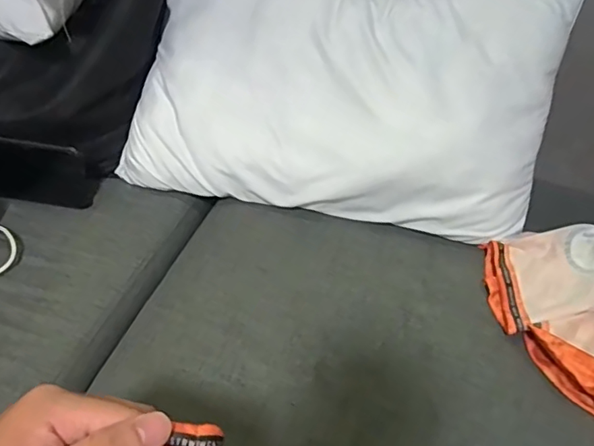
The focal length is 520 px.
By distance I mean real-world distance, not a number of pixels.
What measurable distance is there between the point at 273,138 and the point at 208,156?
8.0 cm

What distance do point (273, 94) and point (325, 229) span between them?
0.544 feet

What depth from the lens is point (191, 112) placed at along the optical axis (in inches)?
24.22

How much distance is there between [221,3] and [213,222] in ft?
0.83

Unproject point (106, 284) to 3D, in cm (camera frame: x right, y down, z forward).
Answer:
(-19.9, 6.5, 54.6)

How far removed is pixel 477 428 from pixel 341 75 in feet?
1.26

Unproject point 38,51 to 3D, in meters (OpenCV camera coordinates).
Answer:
(-0.284, -0.188, 0.586)

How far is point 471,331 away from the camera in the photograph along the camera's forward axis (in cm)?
53.6

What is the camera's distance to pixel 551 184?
0.72 metres

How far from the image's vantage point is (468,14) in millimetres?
588

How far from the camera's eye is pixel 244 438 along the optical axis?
0.43m

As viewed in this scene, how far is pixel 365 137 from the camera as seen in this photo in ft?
1.93

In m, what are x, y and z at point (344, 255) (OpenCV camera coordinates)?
(0.053, 0.037, 0.586)

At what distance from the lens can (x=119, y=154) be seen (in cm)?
65.9

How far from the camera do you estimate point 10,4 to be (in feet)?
1.77

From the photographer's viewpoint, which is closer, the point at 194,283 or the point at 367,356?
the point at 367,356

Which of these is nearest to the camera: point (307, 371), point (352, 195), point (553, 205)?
point (307, 371)

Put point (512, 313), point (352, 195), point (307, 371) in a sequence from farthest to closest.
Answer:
point (352, 195), point (512, 313), point (307, 371)

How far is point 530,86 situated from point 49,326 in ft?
1.85

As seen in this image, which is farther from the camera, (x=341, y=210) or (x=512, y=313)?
(x=341, y=210)

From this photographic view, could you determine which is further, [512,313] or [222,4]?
[222,4]

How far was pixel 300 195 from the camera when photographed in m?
0.62

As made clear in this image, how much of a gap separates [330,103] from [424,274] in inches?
8.56
